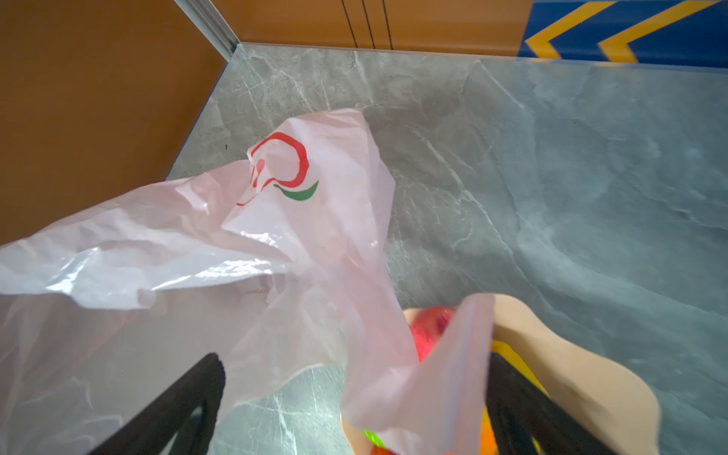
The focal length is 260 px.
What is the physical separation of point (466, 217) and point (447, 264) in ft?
0.200

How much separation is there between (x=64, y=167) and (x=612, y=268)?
0.797 m

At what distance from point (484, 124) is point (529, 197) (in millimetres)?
111

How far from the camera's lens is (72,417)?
42.7 centimetres

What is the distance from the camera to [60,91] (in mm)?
412

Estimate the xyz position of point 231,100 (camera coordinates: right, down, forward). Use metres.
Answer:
(-0.256, -0.234, 0.531)

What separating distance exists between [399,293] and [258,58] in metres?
0.534

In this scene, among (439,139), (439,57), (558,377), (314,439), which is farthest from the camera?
(439,57)

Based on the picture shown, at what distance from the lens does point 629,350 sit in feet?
0.790

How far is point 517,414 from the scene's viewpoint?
7.6cm

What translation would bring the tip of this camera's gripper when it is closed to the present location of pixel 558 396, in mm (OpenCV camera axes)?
(182, 95, 132)

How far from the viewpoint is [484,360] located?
101 millimetres

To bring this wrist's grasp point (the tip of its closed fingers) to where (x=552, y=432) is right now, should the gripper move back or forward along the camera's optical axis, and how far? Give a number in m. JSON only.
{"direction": "back", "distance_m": 0.031}

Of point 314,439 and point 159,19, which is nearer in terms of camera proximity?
point 314,439

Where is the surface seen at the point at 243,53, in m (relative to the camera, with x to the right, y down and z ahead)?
(-0.247, -0.345, 0.565)

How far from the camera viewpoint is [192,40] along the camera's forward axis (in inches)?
21.85

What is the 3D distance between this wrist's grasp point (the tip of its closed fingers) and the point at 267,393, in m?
0.302

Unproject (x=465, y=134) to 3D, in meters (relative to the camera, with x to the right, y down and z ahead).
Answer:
(0.152, -0.112, 0.354)

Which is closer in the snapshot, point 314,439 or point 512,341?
point 512,341

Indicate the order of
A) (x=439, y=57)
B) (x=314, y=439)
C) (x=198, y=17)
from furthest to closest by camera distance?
1. (x=198, y=17)
2. (x=439, y=57)
3. (x=314, y=439)

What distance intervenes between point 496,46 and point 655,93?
0.634 feet

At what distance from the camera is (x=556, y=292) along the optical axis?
271 millimetres

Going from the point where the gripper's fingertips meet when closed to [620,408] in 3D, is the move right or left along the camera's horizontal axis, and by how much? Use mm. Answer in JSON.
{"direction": "right", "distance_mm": 202}

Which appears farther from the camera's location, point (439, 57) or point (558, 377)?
point (439, 57)

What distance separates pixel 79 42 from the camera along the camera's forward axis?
1.367ft

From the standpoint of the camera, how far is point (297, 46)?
20.57 inches

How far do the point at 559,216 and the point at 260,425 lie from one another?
1.427 ft
